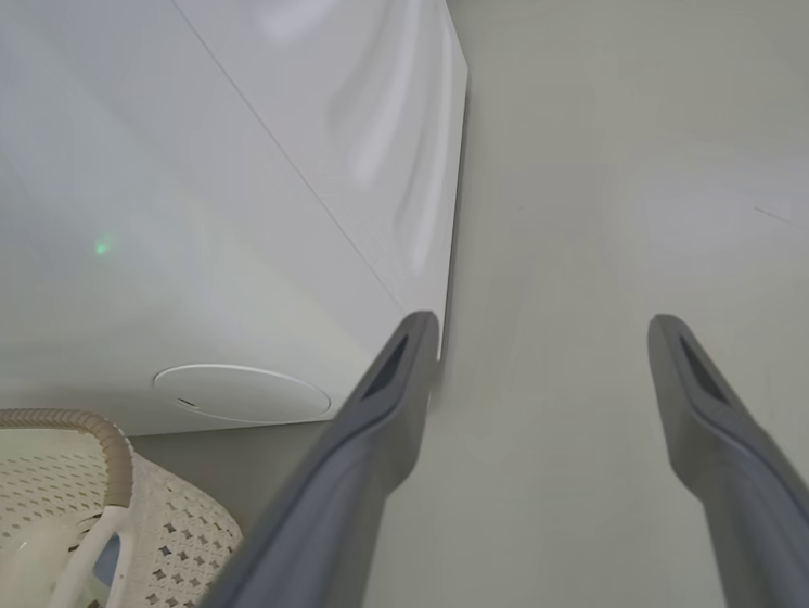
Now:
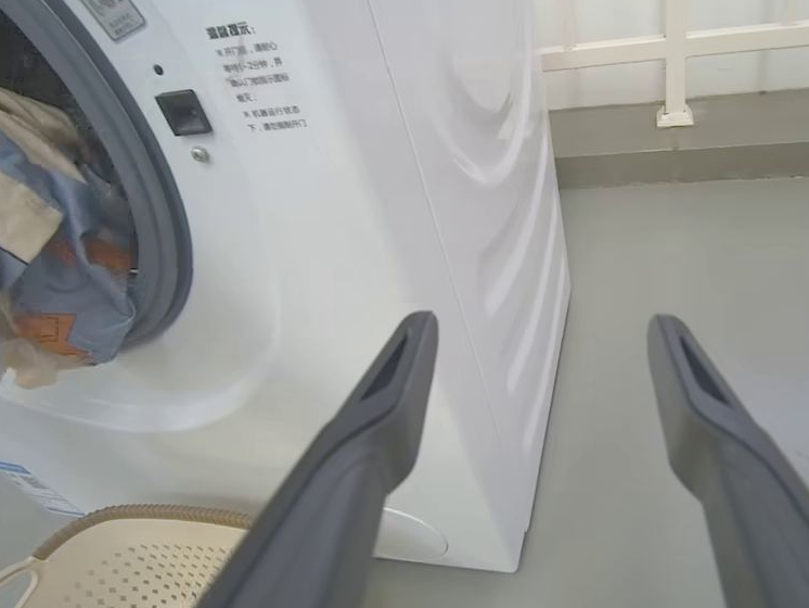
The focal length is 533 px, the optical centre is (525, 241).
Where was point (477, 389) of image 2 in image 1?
[265, 173]
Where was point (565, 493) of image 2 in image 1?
[481, 307]
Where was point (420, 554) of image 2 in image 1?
[292, 416]
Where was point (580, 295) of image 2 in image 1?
[481, 80]
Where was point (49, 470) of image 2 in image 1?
out of view
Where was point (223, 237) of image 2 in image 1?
out of view
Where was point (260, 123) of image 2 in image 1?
out of view
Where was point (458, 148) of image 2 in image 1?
out of view
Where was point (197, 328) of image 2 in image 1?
out of view
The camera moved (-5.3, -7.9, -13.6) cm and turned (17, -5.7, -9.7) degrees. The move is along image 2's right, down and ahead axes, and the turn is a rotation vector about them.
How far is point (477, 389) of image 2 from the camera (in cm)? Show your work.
In image 1: (265, 173)
Lens distortion: small
With the camera's turn undone = (265, 173) rotated by (-17, 5.7, 9.7) degrees = (330, 294)
Disparity in x = 330 - 477 = -147 px
Pixels from centre = 330 - 525 = -195 px
Depth = (focal length * move right - pixels from centre * move ahead) / disparity = (533 * (-5.3) - (-195) * (-13.6)) / (-147) = (-2824.9 - 2652) / (-147) = -5476.9 / (-147) = 37.3 cm
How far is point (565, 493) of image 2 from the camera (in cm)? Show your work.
In image 1: (481, 307)
Lens distortion: small
With the camera's turn undone = (481, 307) rotated by (-17, 5.7, 9.7) degrees = (507, 473)
Disparity in x = 507 - 565 = -58 px
Pixels from centre = 507 - 525 = -18 px
Depth = (focal length * move right - pixels from centre * move ahead) / disparity = (533 * (-5.3) - (-18) * (-13.6)) / (-58) = (-2824.9 - 244.8) / (-58) = -3069.7 / (-58) = 52.9 cm
